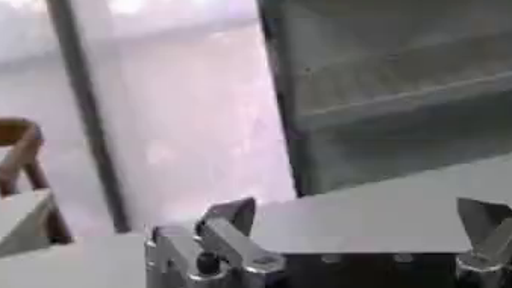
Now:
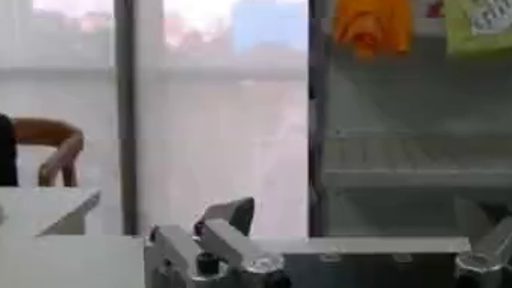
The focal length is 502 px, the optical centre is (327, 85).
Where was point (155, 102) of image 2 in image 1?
[110, 76]
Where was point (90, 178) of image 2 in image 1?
[62, 167]
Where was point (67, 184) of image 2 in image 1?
[33, 183]
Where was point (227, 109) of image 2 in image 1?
[189, 68]
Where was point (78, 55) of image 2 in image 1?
[14, 42]
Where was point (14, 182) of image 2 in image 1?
out of view
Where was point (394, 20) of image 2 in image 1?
out of view
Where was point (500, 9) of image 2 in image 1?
out of view
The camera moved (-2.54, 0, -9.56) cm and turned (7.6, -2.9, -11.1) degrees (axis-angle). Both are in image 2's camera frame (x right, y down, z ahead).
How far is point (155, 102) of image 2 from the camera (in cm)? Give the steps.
In image 1: (110, 76)
Lens distortion: small
Corrected for the turn = (110, 76) rotated by (-7.6, 2.9, 11.1) degrees = (138, 103)
Shift in x = 138 - 155 = -17 px
Pixels from centre = 138 - 327 = -189 px
Depth = (focal length * move right - pixels from centre * move ahead) / shift = (502 * (-2.54) - (-189) * (-9.56)) / (-17) = (-1275.08 - 1806.84) / (-17) = -3081.92 / (-17) = 181.3 cm
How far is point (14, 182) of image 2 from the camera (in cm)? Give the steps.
In image 1: out of view, so can't triangulate
Depth by eye ≈ 163.8 cm
